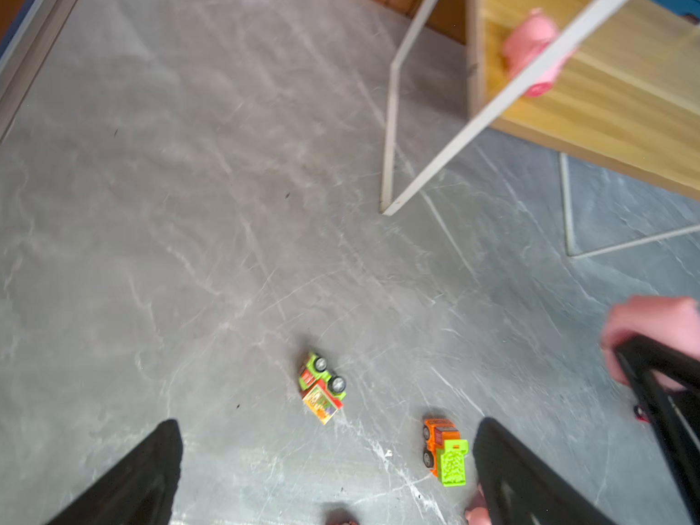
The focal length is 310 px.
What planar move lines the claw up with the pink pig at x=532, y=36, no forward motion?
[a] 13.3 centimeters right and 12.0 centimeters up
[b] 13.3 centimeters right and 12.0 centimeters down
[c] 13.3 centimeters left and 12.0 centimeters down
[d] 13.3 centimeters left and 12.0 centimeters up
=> [a]
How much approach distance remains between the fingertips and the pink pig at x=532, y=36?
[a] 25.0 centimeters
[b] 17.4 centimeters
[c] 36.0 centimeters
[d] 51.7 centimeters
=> [b]
